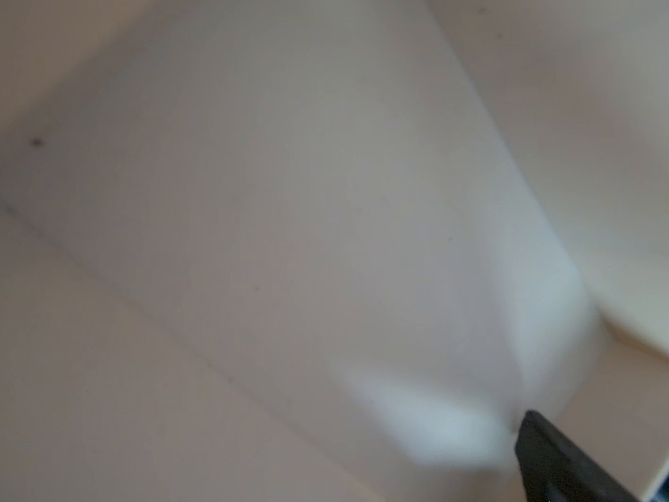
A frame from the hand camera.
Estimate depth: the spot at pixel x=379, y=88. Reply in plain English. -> The depth of the spot at pixel x=379, y=88 is 2.6 in.
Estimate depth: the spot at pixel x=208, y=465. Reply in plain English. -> The depth of the spot at pixel x=208, y=465 is 3.0 in.
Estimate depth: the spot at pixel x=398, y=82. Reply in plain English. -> The depth of the spot at pixel x=398, y=82 is 2.6 in.
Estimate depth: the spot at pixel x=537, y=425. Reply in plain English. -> The depth of the spot at pixel x=537, y=425 is 3.2 in.
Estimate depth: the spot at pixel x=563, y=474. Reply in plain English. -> The depth of the spot at pixel x=563, y=474 is 2.8 in.
